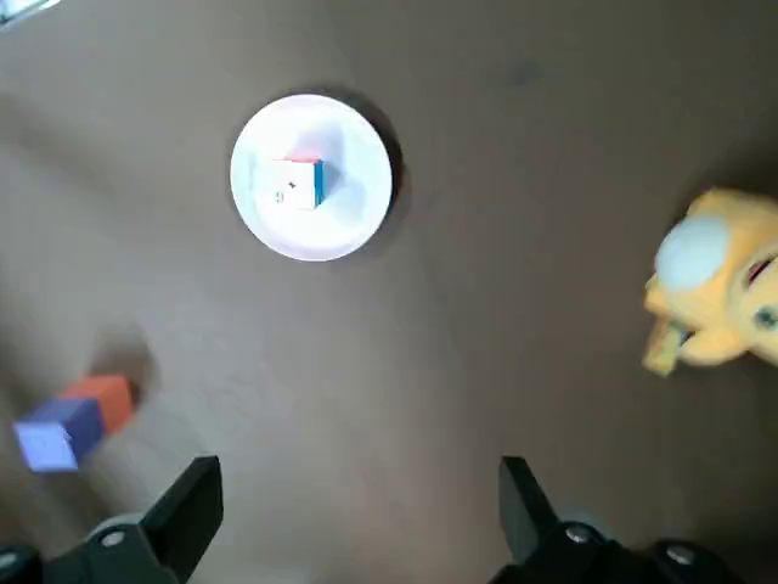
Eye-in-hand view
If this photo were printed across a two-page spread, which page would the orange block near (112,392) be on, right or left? left
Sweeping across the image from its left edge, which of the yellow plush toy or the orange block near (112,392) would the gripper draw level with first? the orange block
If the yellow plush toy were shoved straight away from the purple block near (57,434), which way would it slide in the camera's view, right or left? right
